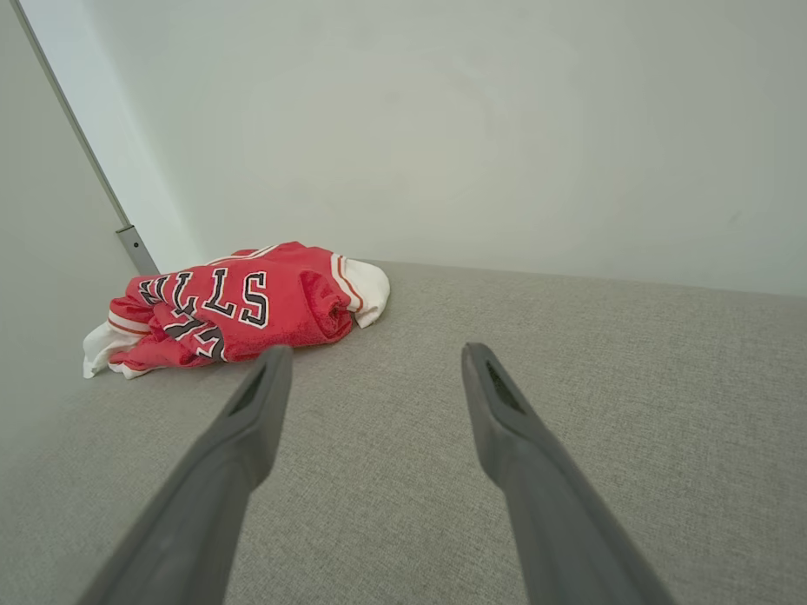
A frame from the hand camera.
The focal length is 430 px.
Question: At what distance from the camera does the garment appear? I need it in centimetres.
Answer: 35.6

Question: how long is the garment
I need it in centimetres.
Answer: 32.7

